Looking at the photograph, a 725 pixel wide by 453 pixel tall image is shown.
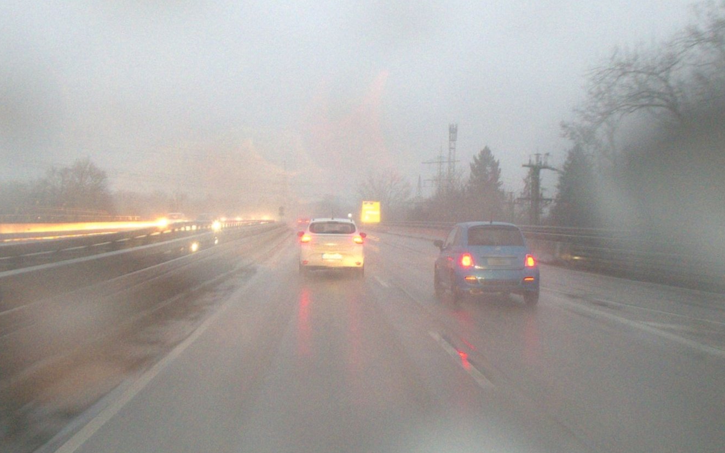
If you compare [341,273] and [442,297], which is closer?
[442,297]

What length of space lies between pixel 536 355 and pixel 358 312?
7.21 m

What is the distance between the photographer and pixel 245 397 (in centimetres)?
765

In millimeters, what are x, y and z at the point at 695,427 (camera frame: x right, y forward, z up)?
(2543, 6811, -1463)

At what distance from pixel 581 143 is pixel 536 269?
2.24 m

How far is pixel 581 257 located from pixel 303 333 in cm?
852

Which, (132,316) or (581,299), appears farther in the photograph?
(581,299)

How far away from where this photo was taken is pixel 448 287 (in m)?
15.5

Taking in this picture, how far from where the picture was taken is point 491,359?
15.3m

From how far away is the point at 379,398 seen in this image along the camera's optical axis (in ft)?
25.1

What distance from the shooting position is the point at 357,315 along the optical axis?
862 inches

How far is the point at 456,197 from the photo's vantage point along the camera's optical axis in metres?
15.5

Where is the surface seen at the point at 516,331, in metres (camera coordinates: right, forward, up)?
(2.66, 15.32, -1.72)

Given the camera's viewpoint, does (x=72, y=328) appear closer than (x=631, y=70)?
Yes

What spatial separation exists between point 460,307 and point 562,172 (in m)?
2.87

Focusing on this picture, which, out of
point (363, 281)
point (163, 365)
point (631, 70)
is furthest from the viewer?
point (631, 70)

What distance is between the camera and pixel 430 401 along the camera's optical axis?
7.61m

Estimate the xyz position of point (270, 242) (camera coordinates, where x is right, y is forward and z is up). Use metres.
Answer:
(-2.29, 22.02, -0.38)

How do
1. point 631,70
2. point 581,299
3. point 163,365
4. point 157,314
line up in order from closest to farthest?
1. point 163,365
2. point 157,314
3. point 581,299
4. point 631,70

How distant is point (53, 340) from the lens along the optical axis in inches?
369

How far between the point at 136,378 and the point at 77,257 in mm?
8351

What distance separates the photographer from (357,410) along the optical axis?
700cm

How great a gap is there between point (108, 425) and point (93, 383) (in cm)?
159
